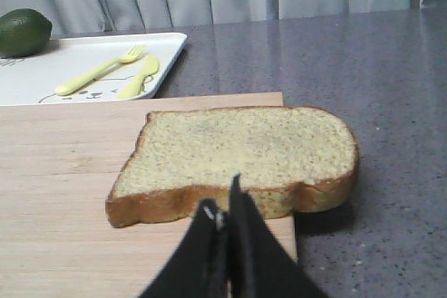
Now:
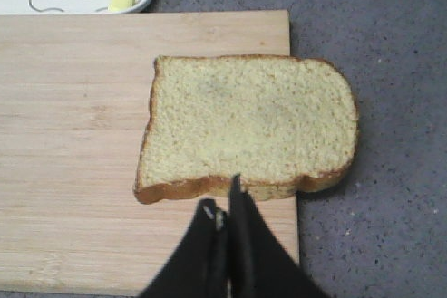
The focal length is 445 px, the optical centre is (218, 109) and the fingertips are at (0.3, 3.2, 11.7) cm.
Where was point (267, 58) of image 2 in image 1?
[260, 108]
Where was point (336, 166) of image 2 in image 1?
[335, 175]
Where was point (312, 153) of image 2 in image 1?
[307, 167]
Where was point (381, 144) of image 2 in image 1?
[388, 187]
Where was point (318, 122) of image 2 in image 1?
[312, 146]
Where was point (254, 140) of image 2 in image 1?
[244, 160]
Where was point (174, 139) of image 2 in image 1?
[158, 162]
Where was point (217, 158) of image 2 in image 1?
[202, 173]
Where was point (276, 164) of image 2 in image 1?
[267, 175]
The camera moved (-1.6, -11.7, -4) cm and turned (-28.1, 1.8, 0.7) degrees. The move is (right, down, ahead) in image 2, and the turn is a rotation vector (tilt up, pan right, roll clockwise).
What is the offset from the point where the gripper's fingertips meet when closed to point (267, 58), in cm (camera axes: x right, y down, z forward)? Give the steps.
In image 1: (260, 108)
Lens distortion: small
With the camera's turn undone = (260, 108) rotated by (28.1, -1.8, -0.7) degrees = (249, -130)
Disparity in y = -130 - 58 = -188 px
Pixels from centre = -130 - 109 = -239 px
Depth = (focal length × move down - pixels from centre × move ahead) / disparity = (445 × (-11.7) - (-239) × (-4)) / (-188) = (-5206.5 - 956) / (-188) = -6162.5 / (-188) = 32.8 cm
Right of the camera = (x - centre x) × depth / focal length = (267 - 218) × 32.8 / 445 = 3.6 cm
Down from the camera = (y - centre y) × depth / focal length = (58 - 109) × 32.8 / 445 = -3.8 cm
Offset = (right, down, depth) - fingertips = (3.6, -3.8, 32.8) - (0.3, 3.2, 11.7) = (3.3, -7.0, 21.1) cm
If I closed now, would that point be between the fingertips? no
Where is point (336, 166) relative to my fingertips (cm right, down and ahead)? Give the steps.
In image 1: (335, 175)
Lens distortion: small
With the camera's turn undone = (335, 175) rotated by (28.1, -1.8, -0.7) degrees = (325, -51)
Disparity in y = -51 - 166 = -217 px
Pixels from centre = -51 - 109 = -160 px
Depth = (focal length × move down - pixels from centre × move ahead) / disparity = (445 × (-11.7) - (-160) × (-4)) / (-217) = (-5206.5 - 640) / (-217) = -5846.5 / (-217) = 26.9 cm
Right of the camera = (x - centre x) × depth / focal length = (336 - 218) × 26.9 / 445 = 7.1 cm
Down from the camera = (y - centre y) × depth / focal length = (166 - 109) × 26.9 / 445 = 3.4 cm
Offset = (right, down, depth) - fingertips = (7.1, 3.4, 26.9) - (0.3, 3.2, 11.7) = (6.8, 0.2, 15.2) cm
If I closed now, would that point be between the fingertips? no
